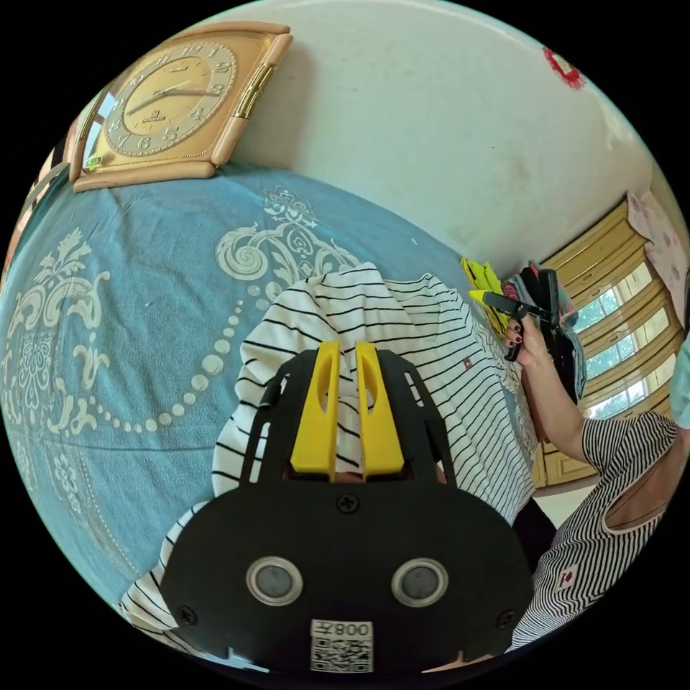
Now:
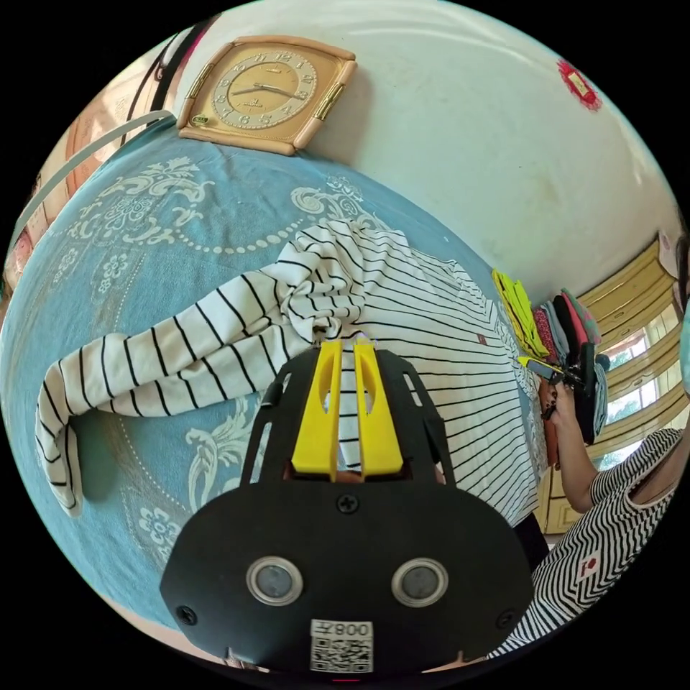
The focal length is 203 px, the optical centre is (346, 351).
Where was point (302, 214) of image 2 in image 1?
[239, 289]
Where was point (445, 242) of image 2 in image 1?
[414, 246]
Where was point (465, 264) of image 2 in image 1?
[437, 268]
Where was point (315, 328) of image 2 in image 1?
hidden
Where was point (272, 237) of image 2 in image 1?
[210, 360]
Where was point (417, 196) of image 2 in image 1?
[374, 192]
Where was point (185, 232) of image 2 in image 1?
[101, 400]
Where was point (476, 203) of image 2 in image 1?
[441, 191]
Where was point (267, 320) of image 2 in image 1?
hidden
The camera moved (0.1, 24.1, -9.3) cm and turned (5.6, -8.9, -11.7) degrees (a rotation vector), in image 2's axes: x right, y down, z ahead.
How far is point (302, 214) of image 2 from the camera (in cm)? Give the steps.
Same point in image 1: (239, 289)
Lens distortion: too large to triangulate
Depth ≈ 43.8 cm
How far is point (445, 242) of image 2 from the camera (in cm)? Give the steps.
Same point in image 1: (414, 246)
Lens distortion: too large to triangulate
Depth ≈ 84.6 cm
